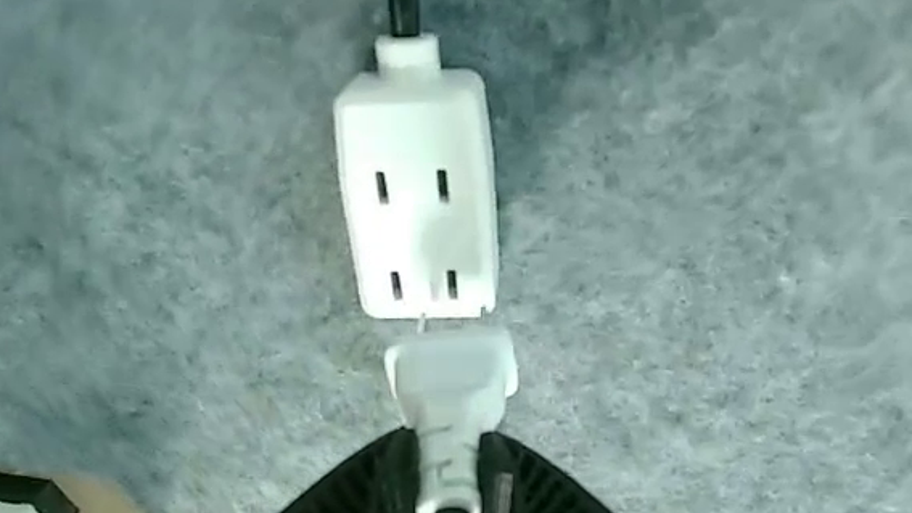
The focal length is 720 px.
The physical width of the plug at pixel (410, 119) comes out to 3cm.
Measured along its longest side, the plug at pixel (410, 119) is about 6cm.
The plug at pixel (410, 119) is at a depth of 14cm.
